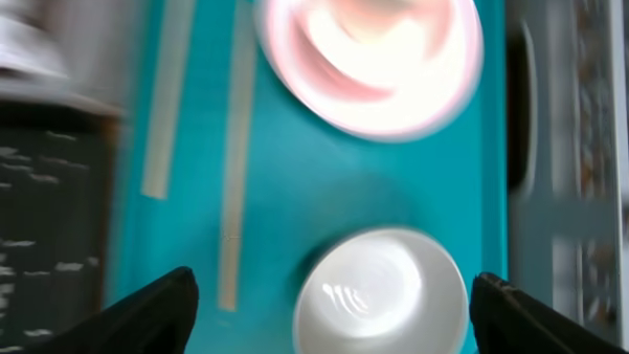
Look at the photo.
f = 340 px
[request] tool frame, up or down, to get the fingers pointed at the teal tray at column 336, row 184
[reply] Down.
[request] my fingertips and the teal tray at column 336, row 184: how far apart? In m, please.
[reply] 0.189 m.
